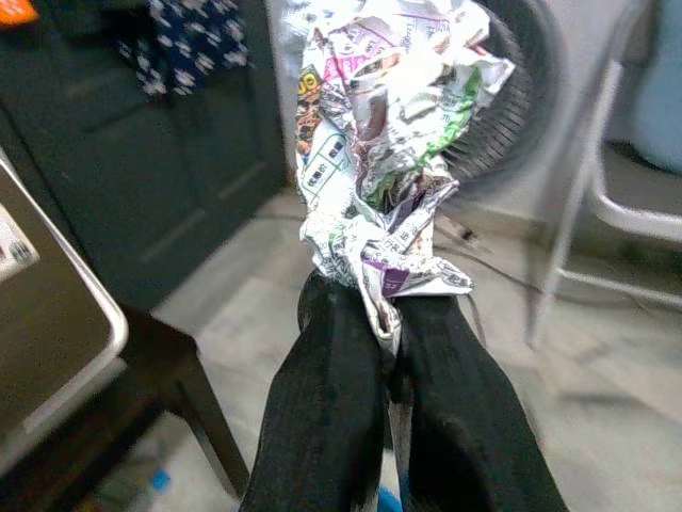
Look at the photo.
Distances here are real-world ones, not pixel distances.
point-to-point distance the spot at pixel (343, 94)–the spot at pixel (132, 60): 39in
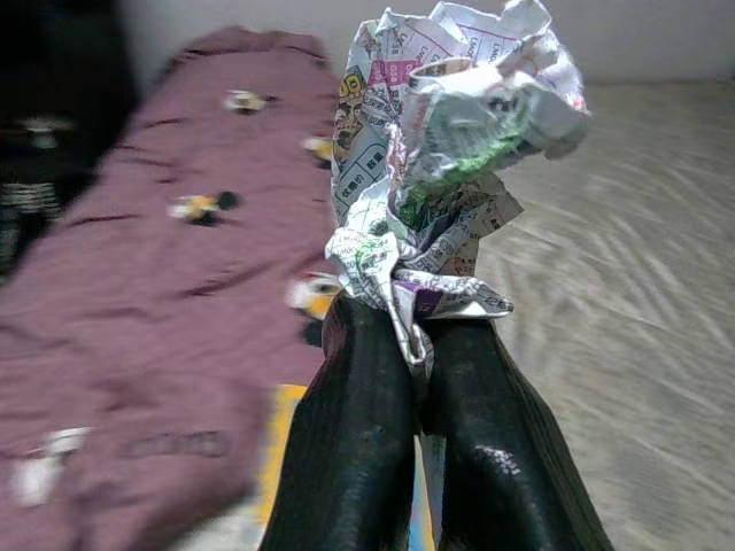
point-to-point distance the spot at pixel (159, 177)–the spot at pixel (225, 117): 10in
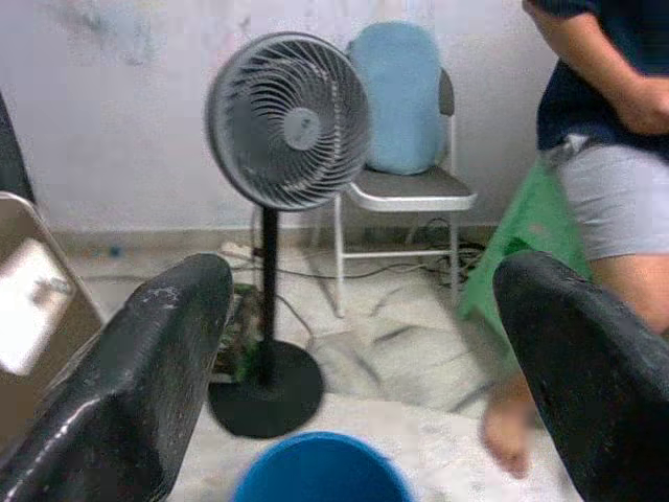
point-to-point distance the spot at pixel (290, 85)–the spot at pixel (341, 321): 31in
